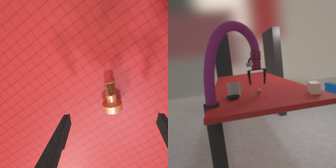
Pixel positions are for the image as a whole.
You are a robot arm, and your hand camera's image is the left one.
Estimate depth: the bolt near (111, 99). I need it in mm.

about 186 mm

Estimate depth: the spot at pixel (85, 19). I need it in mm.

about 178 mm

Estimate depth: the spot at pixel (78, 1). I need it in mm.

about 172 mm

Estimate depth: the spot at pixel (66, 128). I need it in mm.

about 142 mm

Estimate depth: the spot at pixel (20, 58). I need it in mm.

about 218 mm

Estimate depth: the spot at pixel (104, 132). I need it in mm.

about 236 mm

